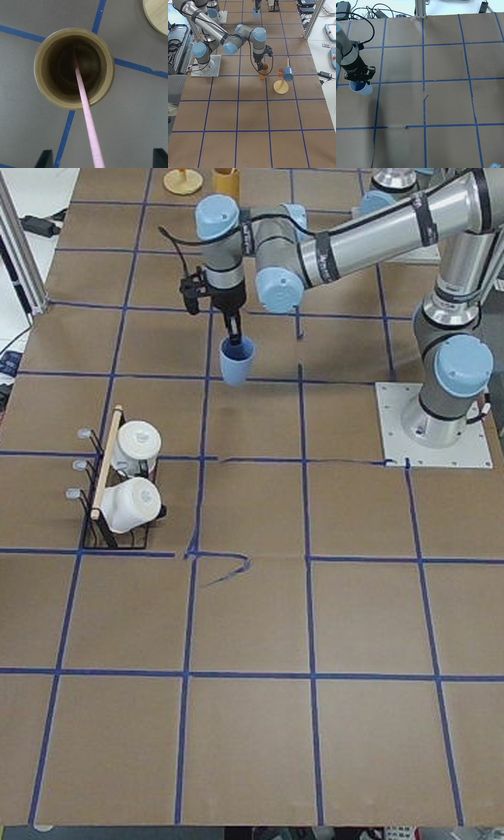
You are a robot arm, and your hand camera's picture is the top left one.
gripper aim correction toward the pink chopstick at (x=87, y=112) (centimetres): left: 1.2 and up: 3.3
